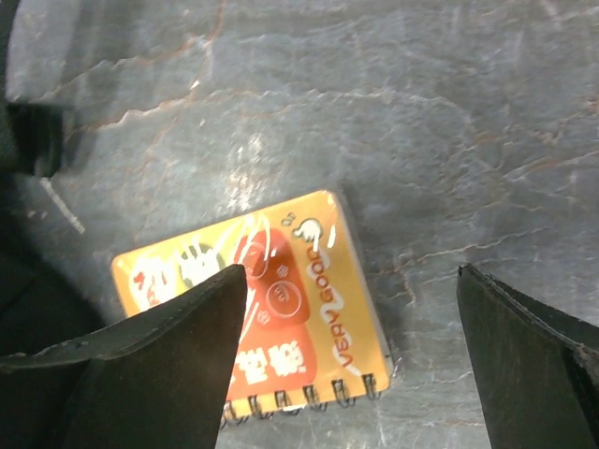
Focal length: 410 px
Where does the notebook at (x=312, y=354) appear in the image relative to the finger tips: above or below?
below

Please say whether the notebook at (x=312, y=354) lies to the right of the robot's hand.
no

